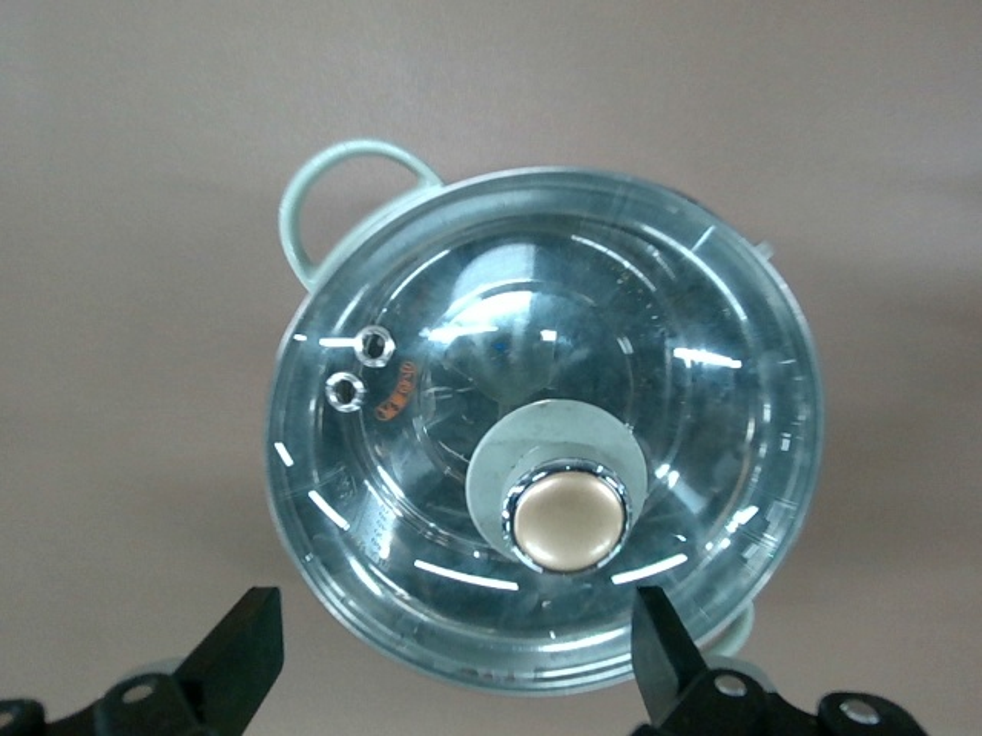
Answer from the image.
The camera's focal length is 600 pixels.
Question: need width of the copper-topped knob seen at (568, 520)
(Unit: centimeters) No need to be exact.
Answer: 4 cm

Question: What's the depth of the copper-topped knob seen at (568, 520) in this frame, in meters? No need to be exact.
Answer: 0.20 m

